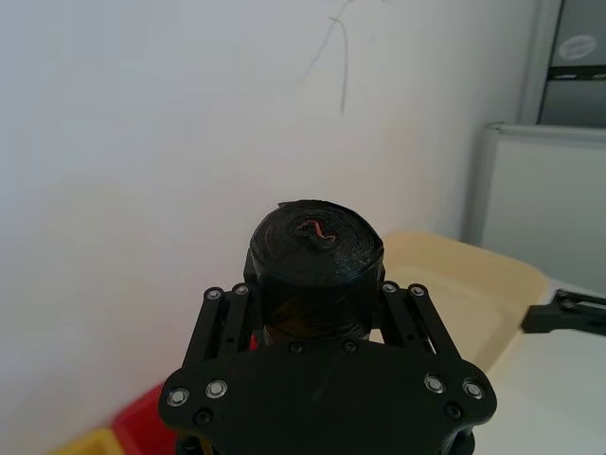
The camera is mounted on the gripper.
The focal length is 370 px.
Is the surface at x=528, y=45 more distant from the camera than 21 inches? Yes
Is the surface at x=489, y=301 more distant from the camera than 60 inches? No
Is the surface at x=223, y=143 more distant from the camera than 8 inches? Yes
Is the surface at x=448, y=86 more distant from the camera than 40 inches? No
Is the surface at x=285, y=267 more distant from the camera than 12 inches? No
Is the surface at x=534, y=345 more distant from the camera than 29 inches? No
